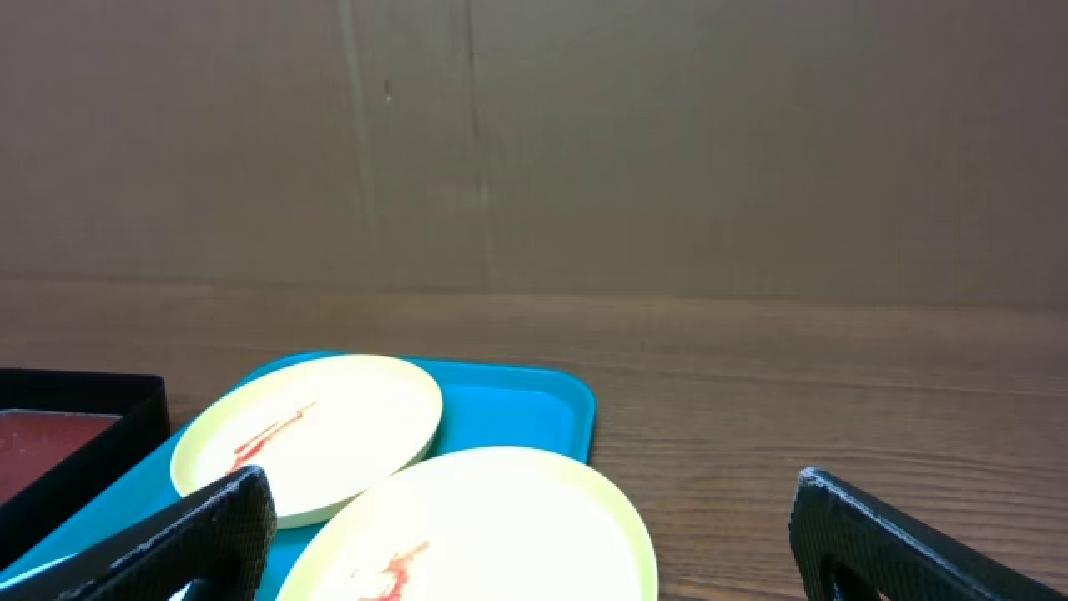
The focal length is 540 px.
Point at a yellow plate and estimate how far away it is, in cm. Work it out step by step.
Position in the image: (498, 523)
Opposite edges: (327, 524), (643, 524)
Size in pixels = 643 - 327 = 316 px
Physical size ≈ 17.3 cm
Distance from the camera = focal length · physical size / size in pixels = 540 · 17.3 / 316 = 29.6 cm
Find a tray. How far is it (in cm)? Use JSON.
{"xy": [513, 406], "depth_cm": 42.7}
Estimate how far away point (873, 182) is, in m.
0.523
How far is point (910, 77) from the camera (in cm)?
48.5
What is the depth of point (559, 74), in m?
0.545
